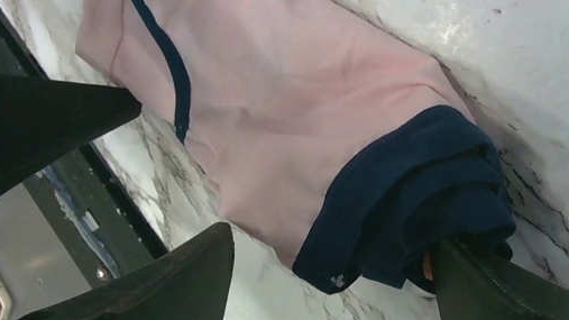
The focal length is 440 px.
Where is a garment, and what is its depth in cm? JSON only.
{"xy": [305, 111], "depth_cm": 15.0}
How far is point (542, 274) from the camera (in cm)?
13.7
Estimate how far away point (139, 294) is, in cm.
8.6
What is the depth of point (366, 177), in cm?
12.7
